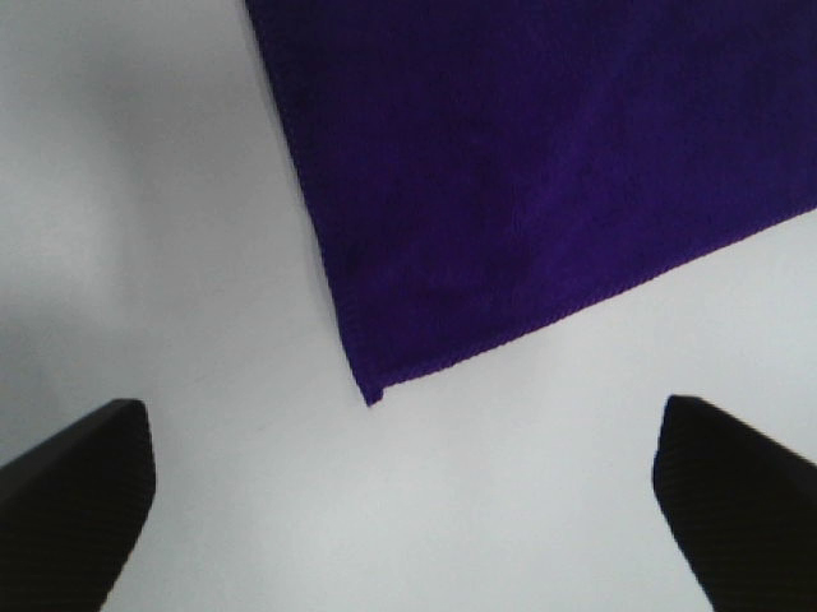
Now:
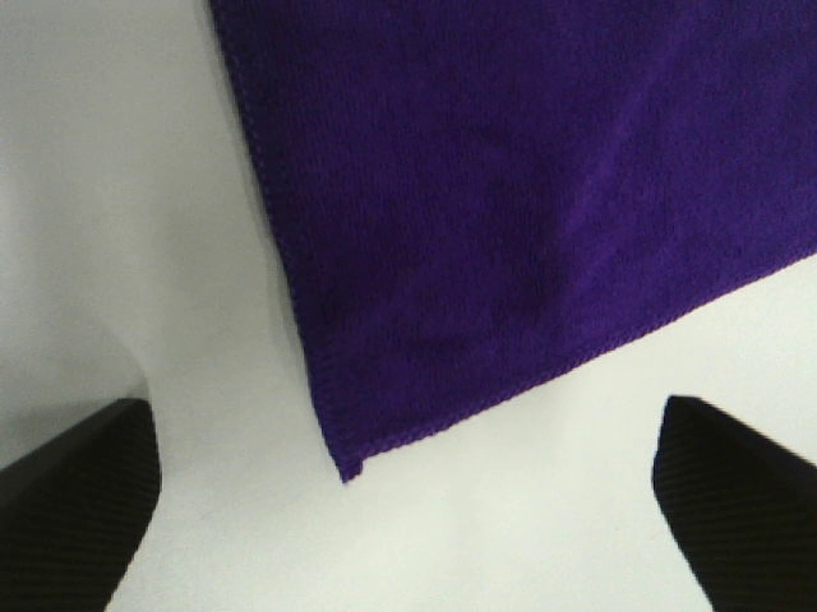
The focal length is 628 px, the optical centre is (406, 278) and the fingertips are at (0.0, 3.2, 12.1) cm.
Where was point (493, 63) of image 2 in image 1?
[475, 67]
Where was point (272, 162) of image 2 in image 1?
[304, 150]
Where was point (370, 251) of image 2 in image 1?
[382, 219]
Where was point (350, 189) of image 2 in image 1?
[364, 169]
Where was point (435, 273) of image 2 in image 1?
[436, 236]
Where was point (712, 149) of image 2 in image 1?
[676, 131]
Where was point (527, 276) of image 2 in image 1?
[514, 239]
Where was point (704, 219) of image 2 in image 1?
[672, 191]
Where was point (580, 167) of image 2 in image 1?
[554, 148]
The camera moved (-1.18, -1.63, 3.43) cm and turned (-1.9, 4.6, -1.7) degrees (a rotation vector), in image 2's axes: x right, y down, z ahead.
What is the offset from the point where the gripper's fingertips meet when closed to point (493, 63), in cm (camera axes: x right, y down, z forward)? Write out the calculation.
In image 1: (475, 67)
Lens distortion: small
Without the rotation = (475, 67) rotated by (1.9, -4.6, 1.7) degrees = (431, 46)
Parallax in x = 431 - 493 = -62 px
Pixels from centre = 431 - 406 = 25 px
Depth = (focal length * move right - pixels from centre * move ahead) / parallax = (628 * (-1.18) - 25 * 3.43) / (-62) = (-741.04 - 85.75) / (-62) = -826.79 / (-62) = 13.3 cm
Right of the camera = (x - centre x) * depth / focal length = (493 - 406) * 13.3 / 628 = 1.8 cm
Down from the camera = (y - centre y) * depth / focal length = (63 - 278) * 13.3 / 628 = -4.6 cm
From the fingertips = (right, down, depth) - fingertips = (1.8, -4.6, 13.3) - (0.0, 3.2, 12.1) = (1.8, -7.8, 1.2) cm
Between the fingers? no
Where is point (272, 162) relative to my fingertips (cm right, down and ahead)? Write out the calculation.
In image 1: (304, 150)
Lens distortion: small
Without the rotation = (304, 150) rotated by (1.9, -4.6, 1.7) degrees = (255, 122)
Parallax in y = 122 - 162 = -40 px
Pixels from centre = 122 - 278 = -156 px
Depth = (focal length * move down - pixels from centre * move ahead) / parallax = (628 * (-1.63) - (-156) * 3.43) / (-40) = (-1023.64 - (-535.08)) / (-40) = -488.56 / (-40) = 12.2 cm
Right of the camera = (x - centre x) * depth / focal length = (272 - 406) * 12.2 / 628 = -2.6 cm
Down from the camera = (y - centre y) * depth / focal length = (162 - 278) * 12.2 / 628 = -2.3 cm
From the fingertips = (right, down, depth) - fingertips = (-2.6, -2.3, 12.2) - (0.0, 3.2, 12.1) = (-2.6, -5.5, 0.1) cm
Between the fingers? no
